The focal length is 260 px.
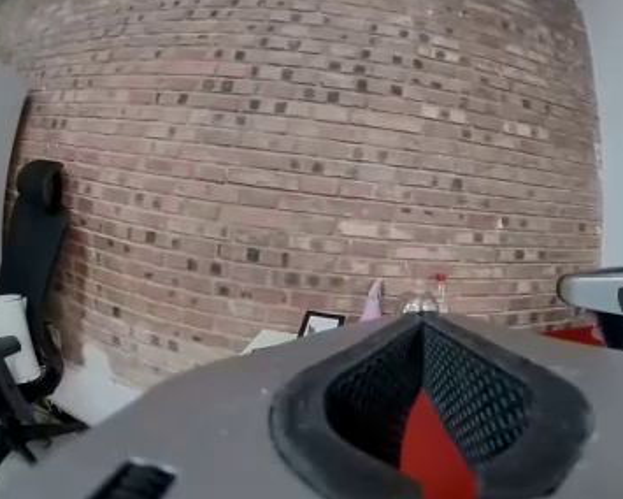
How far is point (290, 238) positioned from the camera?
83.8 centimetres

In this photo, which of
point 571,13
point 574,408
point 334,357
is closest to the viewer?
point 574,408

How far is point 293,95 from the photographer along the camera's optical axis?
2.562 feet

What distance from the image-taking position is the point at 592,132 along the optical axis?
591mm

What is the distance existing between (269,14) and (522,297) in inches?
54.07

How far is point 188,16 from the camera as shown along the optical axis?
81.0 cm

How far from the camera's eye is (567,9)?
1.641ft

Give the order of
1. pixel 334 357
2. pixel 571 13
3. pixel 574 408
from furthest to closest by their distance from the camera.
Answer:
pixel 571 13
pixel 334 357
pixel 574 408

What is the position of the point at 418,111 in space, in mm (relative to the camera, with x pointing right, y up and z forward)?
(322, 440, 721)

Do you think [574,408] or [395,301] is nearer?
[574,408]

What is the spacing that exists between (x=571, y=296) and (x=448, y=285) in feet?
2.227

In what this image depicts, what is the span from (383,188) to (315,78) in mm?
429

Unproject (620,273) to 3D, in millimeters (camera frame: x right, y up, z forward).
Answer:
(225, -36, 116)

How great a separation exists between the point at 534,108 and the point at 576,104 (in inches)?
9.80

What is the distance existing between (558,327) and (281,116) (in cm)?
127.0

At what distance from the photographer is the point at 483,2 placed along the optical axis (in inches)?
23.64

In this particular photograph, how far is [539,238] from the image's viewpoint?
70.5 cm

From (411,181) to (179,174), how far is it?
748 mm

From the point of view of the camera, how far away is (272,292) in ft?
2.851

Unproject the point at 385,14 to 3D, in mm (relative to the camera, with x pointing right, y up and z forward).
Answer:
(196, 822, 688)

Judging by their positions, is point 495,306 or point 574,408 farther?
point 495,306

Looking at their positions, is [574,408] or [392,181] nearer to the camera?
[574,408]

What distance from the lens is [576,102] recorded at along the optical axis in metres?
0.586
